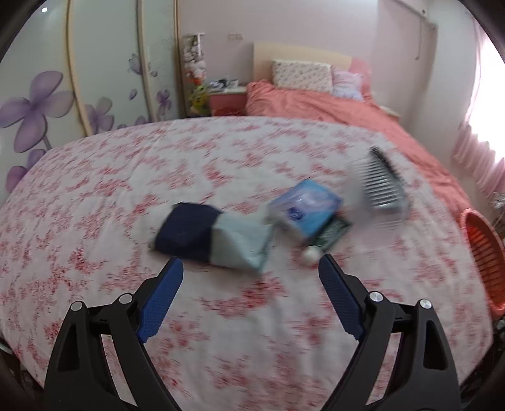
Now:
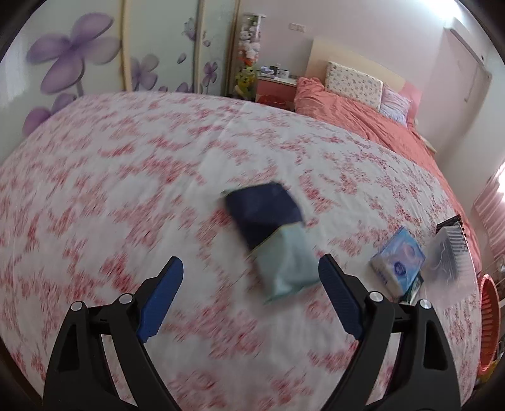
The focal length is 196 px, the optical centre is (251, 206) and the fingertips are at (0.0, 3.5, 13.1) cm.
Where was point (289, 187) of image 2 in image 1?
[192, 177]
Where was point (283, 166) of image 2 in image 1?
[192, 161]
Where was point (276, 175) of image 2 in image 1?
[185, 170]
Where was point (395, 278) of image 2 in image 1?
[292, 222]
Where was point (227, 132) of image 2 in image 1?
[153, 150]
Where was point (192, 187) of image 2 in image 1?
[123, 194]
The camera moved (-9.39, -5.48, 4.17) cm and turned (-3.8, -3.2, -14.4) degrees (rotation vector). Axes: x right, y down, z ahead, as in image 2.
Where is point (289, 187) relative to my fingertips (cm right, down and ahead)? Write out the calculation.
Same point in image 1: (192, 177)
Lens distortion: small
With the camera's turn undone = (192, 177) rotated by (3.8, 3.2, 14.4) degrees = (214, 152)
Parallax in x = 214 − 289 = -75 px
Pixels from centre = 214 − 251 = -37 px
Depth = (focal length × move right − pixels from centre × move ahead) / parallax = (196 × (-9.39) − (-37) × 4.17) / (-75) = (-1840.44 − (-154.29)) / (-75) = -1686.15 / (-75) = 22.5 cm
Right of the camera = (x − centre x) × depth / focal length = (289 − 251) × 22.5 / 196 = 4.4 cm
Down from the camera = (y − centre y) × depth / focal length = (187 − 206) × 22.5 / 196 = -2.2 cm
Offset = (right, down, depth) − fingertips = (4.4, -2.2, 22.5) − (0.0, 3.5, 13.1) = (4.4, -5.7, 9.4) cm
Between the fingers? no
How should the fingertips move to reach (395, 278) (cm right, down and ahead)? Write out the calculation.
Same point in image 1: (292, 222)
Lens distortion: too large to triangulate
Estimated depth ≈ 14.1 cm
Right of the camera ≈ 14.0 cm
Down from the camera ≈ 7.0 cm
Offset = (right, down, depth) − fingertips = (14.0, 7.0, 14.1) − (0.0, 3.5, 13.1) = (14.0, 3.5, 1.0) cm
Between the fingers? no
